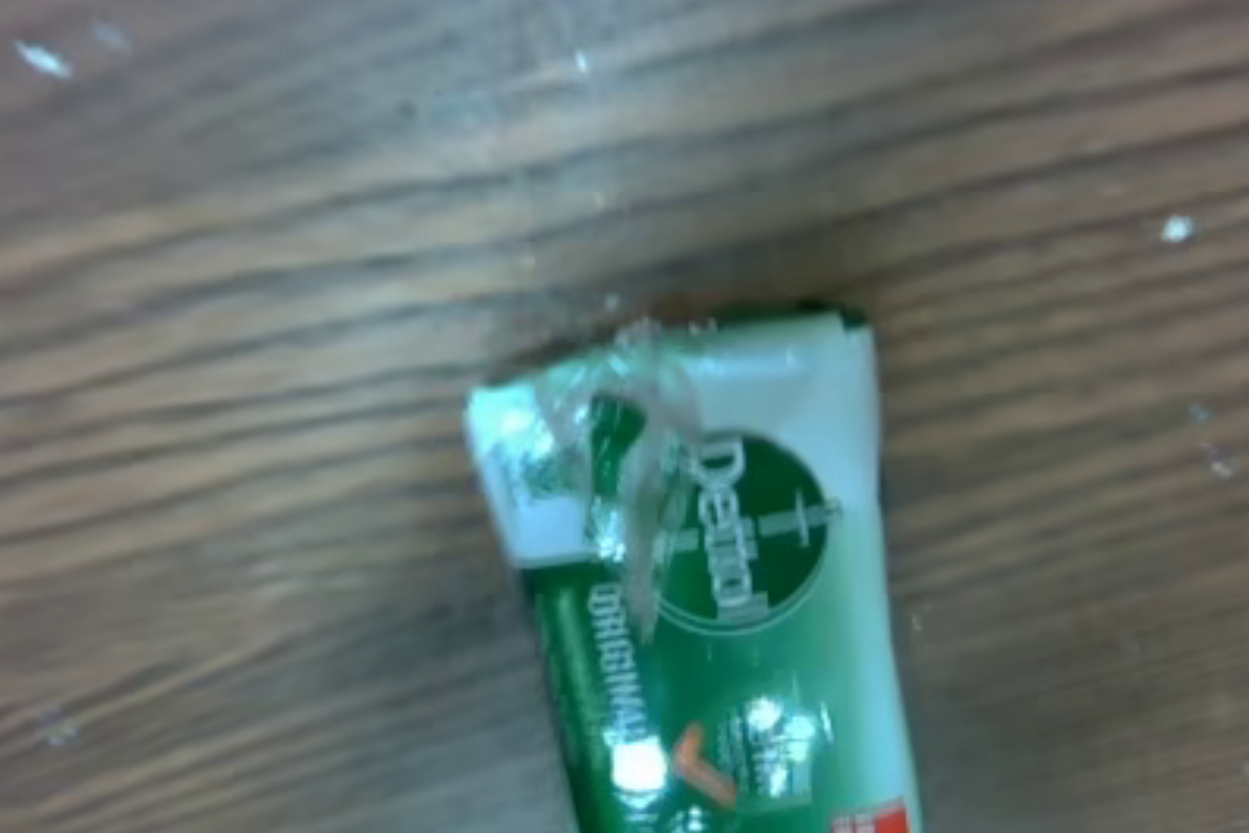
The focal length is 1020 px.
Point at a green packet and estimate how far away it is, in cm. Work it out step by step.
Pixel: (681, 451)
Edge pixels: (545, 659), (883, 572)
Span in the image = √((883 − 545)² + (659 − 572)²) = 349 px
Actual span ≈ 4.9 cm
Depth = focal length × actual span ÷ span in the image = 1020 × 4.9 ÷ 349 = 14.3 cm
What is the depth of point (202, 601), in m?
0.173
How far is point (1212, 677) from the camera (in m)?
0.175
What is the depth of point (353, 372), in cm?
16.1
